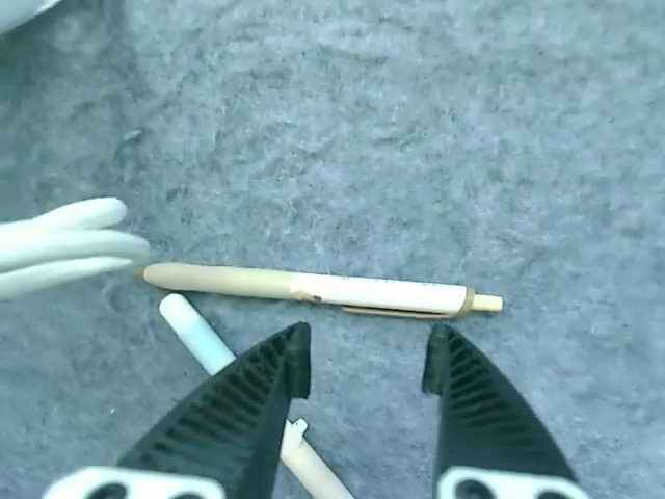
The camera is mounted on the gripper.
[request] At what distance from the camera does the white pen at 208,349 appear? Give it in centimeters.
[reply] about 19.0cm
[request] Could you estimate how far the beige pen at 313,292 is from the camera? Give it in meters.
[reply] about 0.178m
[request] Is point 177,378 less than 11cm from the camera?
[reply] no
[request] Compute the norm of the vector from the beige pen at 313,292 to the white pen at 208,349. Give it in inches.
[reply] about 2.0in
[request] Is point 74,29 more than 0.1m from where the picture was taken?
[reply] yes
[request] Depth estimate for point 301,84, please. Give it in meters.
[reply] about 0.174m
